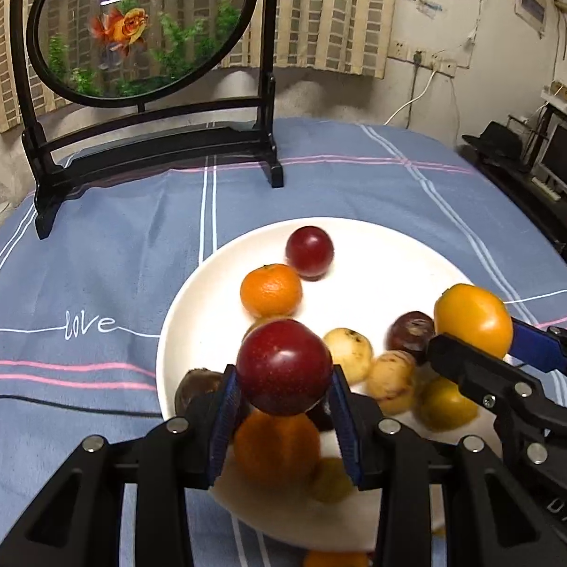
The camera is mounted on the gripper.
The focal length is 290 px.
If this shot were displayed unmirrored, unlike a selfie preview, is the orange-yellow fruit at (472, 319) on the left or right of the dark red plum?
right
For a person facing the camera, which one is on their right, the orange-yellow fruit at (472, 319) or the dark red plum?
the dark red plum
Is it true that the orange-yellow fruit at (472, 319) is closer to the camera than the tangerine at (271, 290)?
yes
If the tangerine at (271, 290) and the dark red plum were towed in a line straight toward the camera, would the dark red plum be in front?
yes
